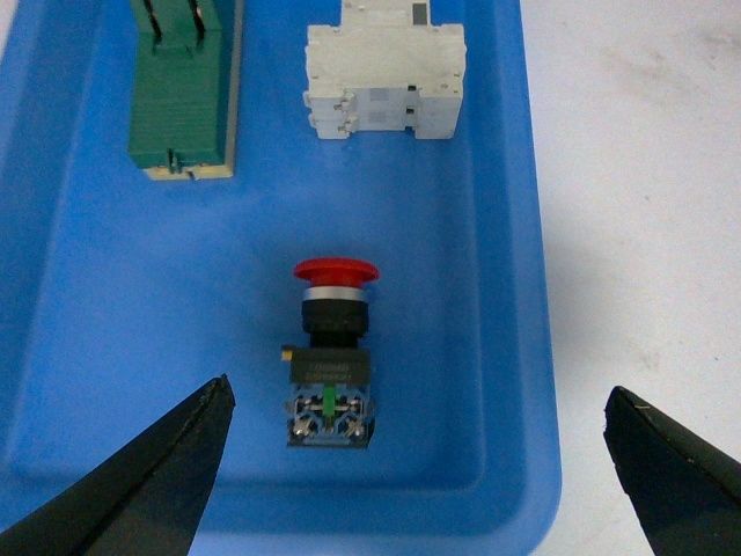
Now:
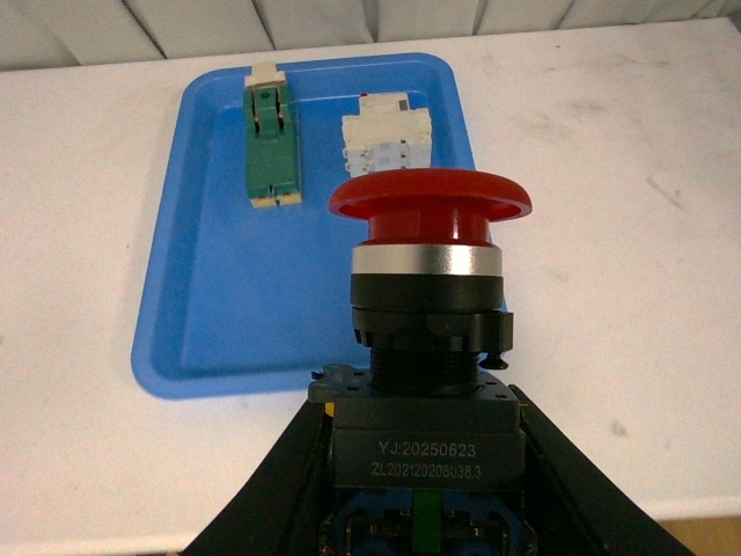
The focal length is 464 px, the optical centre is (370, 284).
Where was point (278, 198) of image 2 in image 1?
[190, 169]
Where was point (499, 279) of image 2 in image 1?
moved
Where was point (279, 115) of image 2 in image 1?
[197, 11]
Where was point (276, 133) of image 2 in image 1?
[188, 48]
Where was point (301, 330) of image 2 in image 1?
hidden
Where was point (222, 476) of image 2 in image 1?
out of view
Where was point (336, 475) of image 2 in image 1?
on the gripper
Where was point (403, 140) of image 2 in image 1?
[412, 86]
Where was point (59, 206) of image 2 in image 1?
out of view
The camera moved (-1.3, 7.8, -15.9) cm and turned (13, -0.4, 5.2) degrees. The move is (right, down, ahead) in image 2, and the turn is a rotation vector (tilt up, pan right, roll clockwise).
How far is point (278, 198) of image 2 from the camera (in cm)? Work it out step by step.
In image 1: (190, 169)
Lens distortion: small
Without the rotation = (190, 169) rotated by (-13, 0.4, -5.2) degrees = (194, 293)
Parallax in y = 293 - 198 = 95 px
Pixels from centre = 293 - 284 = 9 px
Depth = (focal length · move down - pixels from centre · move ahead) / parallax = (464 · 7.8 - 9 · (-15.9)) / 95 = (3619.2 - (-143.1)) / 95 = 3762.3 / 95 = 39.6 cm
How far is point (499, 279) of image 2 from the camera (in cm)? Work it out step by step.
In image 1: it moved, so can't triangulate
Depth by eye ≈ 8.3 cm
